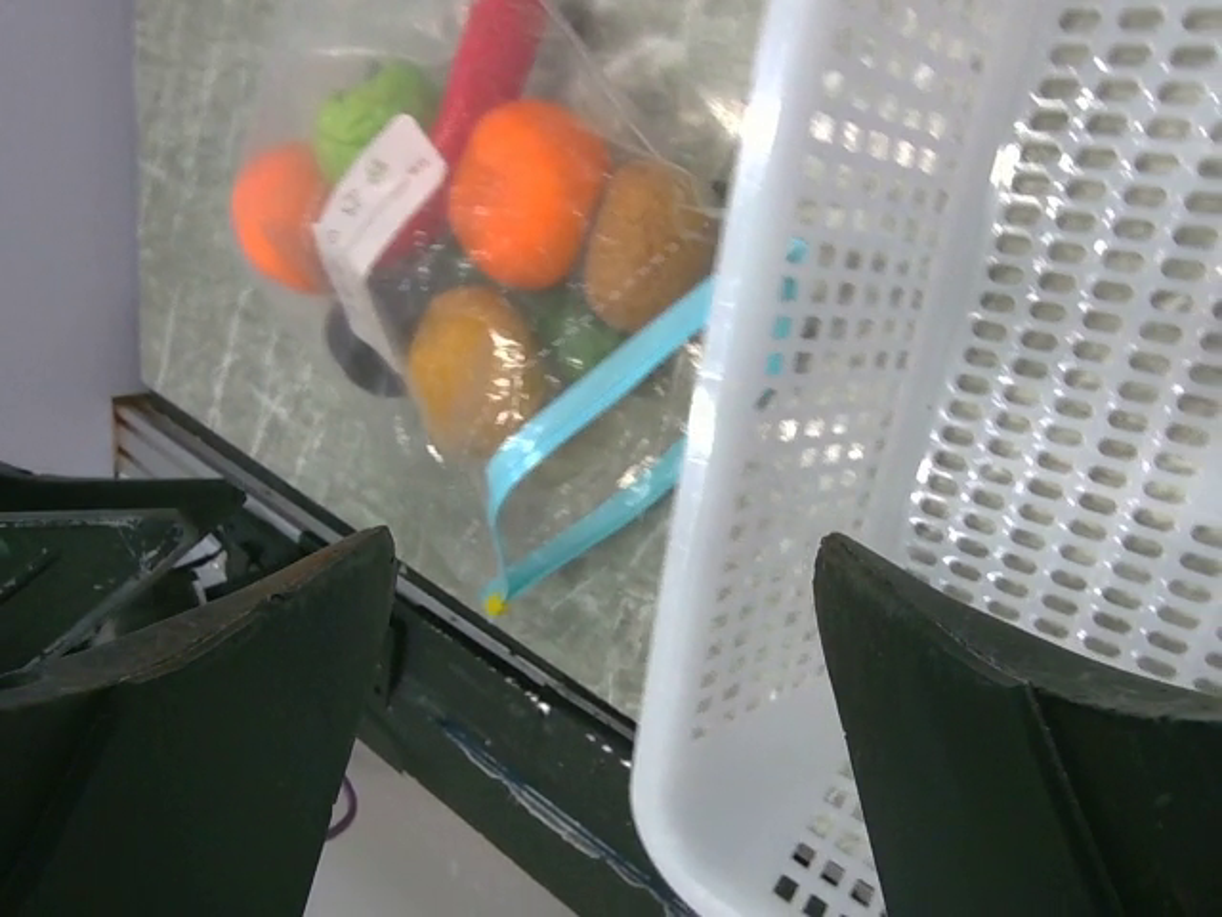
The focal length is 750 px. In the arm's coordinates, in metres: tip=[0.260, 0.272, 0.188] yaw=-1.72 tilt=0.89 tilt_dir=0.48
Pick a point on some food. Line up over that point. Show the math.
Food: at (652, 243)
Spot straight below the gripper: (818, 456)
Offset right in the image ≈ -0.080 m
Offset up in the image ≈ 0.070 m
Image right, in the arm's axes = (cos(yaw), sin(yaw)) = (cos(-1.72), sin(-1.72)) = (-0.149, -0.989)
Image up, in the arm's axes = (-sin(yaw), cos(yaw)) = (0.989, -0.149)
Move = offset right × image right + offset up × image up = -0.080 × (-0.149, -0.989) + 0.070 × (0.989, -0.149) = (0.081, 0.069) m
Target = tip + move = (0.260, 0.272) + (0.081, 0.069) = (0.341, 0.341) m
Length of the move = √(0.081² + 0.069²) = 0.106 m
Lined up already (within 0.02 m)? 0.106 ≥ 0.02, so no
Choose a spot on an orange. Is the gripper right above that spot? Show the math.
Orange: at (478, 383)
Spot straight below the gripper: (818, 456)
Offset right in the image ≈ -0.154 m
Offset up in the image ≈ 0.014 m
Image right, in the arm's axes = (cos(yaw), sin(yaw)) = (cos(-1.72), sin(-1.72)) = (-0.149, -0.989)
Image up, in the arm's axes = (-sin(yaw), cos(yaw)) = (0.989, -0.149)
Move = offset right × image right + offset up × image up = -0.154 × (-0.149, -0.989) + 0.014 × (0.989, -0.149) = (0.037, 0.150) m
Target = tip + move = (0.260, 0.272) + (0.037, 0.150) = (0.297, 0.422) m
Length of the move = √(0.037² + 0.150²) = 0.154 m
Lined up (within 0.02 m)? 0.154 ≥ 0.02, so no
